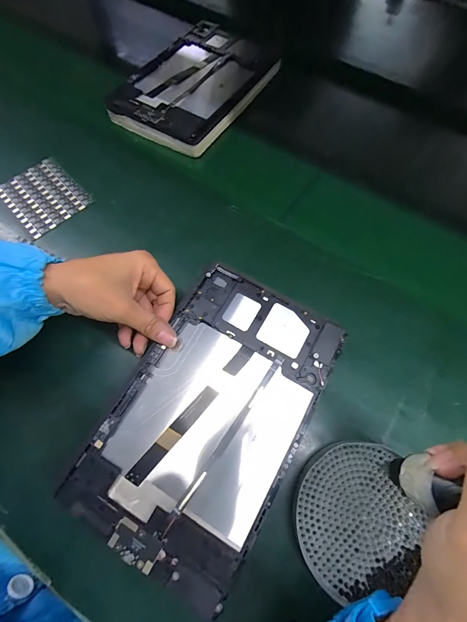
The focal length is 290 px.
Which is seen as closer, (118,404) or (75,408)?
(118,404)

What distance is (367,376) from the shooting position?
0.928ft

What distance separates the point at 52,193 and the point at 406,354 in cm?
44.1

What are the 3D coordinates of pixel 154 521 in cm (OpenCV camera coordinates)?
(-6.0, 16.0, 22.3)

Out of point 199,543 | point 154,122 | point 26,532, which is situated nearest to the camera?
point 199,543

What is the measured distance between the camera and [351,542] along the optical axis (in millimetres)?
232

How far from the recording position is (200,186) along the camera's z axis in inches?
14.37

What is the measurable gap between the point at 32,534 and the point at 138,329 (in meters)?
0.182

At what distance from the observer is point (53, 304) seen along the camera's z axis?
25.0cm

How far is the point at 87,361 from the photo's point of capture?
293 mm

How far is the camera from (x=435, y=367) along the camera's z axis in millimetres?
277

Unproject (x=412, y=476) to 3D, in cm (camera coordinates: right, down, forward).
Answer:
(11.4, 10.5, 18.3)

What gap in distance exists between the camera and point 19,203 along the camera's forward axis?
354 millimetres

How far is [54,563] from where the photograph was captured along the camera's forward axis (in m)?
0.236

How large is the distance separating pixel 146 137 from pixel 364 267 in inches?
13.21

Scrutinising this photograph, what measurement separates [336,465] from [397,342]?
13.2cm

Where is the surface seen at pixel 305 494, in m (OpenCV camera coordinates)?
(0.061, 0.154, 0.244)

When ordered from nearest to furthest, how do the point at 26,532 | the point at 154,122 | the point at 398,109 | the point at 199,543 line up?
the point at 199,543
the point at 26,532
the point at 154,122
the point at 398,109

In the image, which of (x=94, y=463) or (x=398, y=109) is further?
(x=398, y=109)

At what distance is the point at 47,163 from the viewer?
369mm

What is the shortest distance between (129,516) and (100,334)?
16.0 centimetres

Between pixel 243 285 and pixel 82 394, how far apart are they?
0.188 metres

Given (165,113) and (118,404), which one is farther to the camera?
(165,113)
